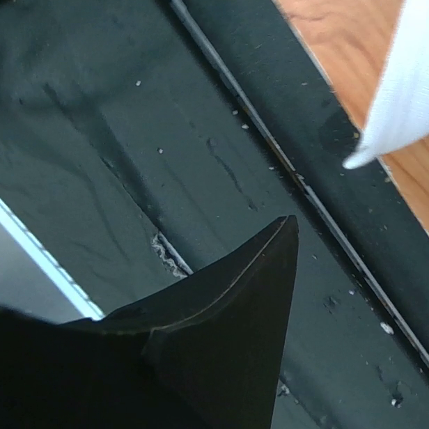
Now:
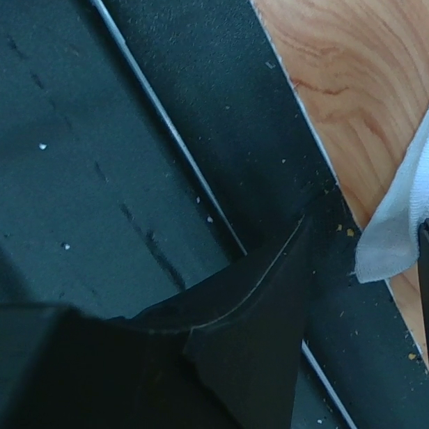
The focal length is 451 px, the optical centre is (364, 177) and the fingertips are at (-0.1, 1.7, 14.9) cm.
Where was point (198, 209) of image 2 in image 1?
[237, 119]
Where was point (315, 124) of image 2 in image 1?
[309, 45]
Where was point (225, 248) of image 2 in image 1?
[259, 148]
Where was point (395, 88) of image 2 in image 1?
[368, 8]
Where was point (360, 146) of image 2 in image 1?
[346, 59]
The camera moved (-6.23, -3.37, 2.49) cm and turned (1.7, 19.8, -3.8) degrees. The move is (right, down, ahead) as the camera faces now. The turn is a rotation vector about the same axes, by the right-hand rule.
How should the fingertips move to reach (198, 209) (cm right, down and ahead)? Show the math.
In image 1: (237, 119)
Lens distortion: small
With the camera's turn undone = (237, 119) rotated by (-1.7, -19.8, 3.8) degrees = (48, 108)
Parallax in x = 48 - 198 = -150 px
Pixels from centre = 48 - 364 = -316 px
Depth = (focal length * move right - pixels from centre * move ahead) / parallax = (451 * (-6.23) - (-316) * 2.49) / (-150) = (-2809.73 - (-786.84)) / (-150) = -2022.89 / (-150) = 13.5 cm
Right of the camera = (x - centre x) * depth / focal length = (198 - 364) * 13.5 / 451 = -5.0 cm
Down from the camera = (y - centre y) * depth / focal length = (209 - 177) * 13.5 / 451 = 1.0 cm
From the fingertips = (right, down, depth) - fingertips = (-5.0, 1.0, 13.5) - (-0.1, 1.7, 14.9) = (-4.9, -0.7, -1.4) cm
Between the fingers? maybe
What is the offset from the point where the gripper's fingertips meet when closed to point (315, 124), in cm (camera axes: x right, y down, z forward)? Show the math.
In image 1: (309, 45)
Lens distortion: small
With the camera's turn undone = (309, 45) rotated by (-1.7, -19.8, 3.8) degrees = (148, 37)
Parallax in x = 148 - 315 = -167 px
Pixels from centre = 148 - 364 = -216 px
Depth = (focal length * move right - pixels from centre * move ahead) / parallax = (451 * (-6.23) - (-216) * 2.49) / (-167) = (-2809.73 - (-537.84)) / (-167) = -2271.89 / (-167) = 13.6 cm
Right of the camera = (x - centre x) * depth / focal length = (315 - 364) * 13.6 / 451 = -1.5 cm
Down from the camera = (y - centre y) * depth / focal length = (124 - 177) * 13.6 / 451 = -1.6 cm
From the fingertips = (right, down, depth) - fingertips = (-1.5, -1.6, 13.6) - (-0.1, 1.7, 14.9) = (-1.4, -3.3, -1.3) cm
Between the fingers? no
